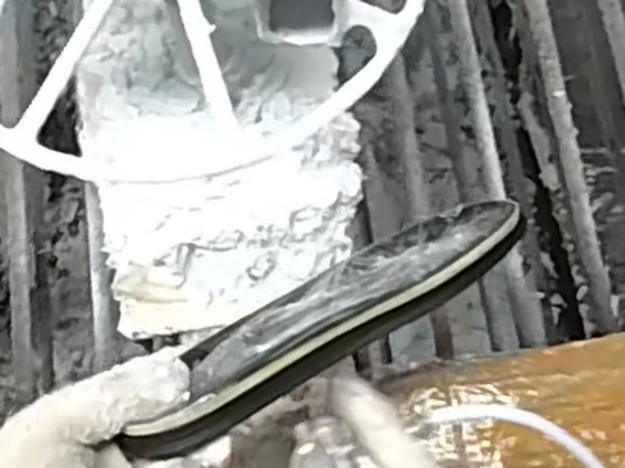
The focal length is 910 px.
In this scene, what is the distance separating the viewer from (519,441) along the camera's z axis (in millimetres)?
633

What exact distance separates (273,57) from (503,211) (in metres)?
0.241

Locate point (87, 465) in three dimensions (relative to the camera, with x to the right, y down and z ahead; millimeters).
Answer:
(-98, 101, 403)

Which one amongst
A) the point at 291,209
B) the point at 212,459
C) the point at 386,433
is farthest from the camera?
the point at 291,209

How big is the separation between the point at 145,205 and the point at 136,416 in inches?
9.88

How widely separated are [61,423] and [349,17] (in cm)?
23.3

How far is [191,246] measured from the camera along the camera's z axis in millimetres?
636

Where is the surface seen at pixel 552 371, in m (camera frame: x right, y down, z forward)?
(0.174, 0.099, 0.648)

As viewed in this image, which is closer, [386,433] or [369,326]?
[386,433]

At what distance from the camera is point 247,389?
1.374ft

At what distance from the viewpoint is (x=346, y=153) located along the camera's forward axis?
663mm

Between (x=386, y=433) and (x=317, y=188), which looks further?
(x=317, y=188)

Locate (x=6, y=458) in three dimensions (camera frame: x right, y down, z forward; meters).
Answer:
(-0.130, 0.096, 0.398)

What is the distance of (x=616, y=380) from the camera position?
642mm

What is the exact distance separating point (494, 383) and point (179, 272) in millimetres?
238

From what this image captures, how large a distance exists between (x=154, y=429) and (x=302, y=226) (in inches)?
9.40

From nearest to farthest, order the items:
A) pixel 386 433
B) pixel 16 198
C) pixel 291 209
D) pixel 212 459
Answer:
pixel 386 433, pixel 212 459, pixel 291 209, pixel 16 198

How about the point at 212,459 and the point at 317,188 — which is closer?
the point at 212,459

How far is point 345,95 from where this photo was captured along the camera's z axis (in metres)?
0.451

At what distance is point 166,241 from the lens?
2.060ft

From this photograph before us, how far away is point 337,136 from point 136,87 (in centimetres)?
14.5

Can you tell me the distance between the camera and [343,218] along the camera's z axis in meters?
0.643

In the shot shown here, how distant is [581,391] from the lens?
0.642 m
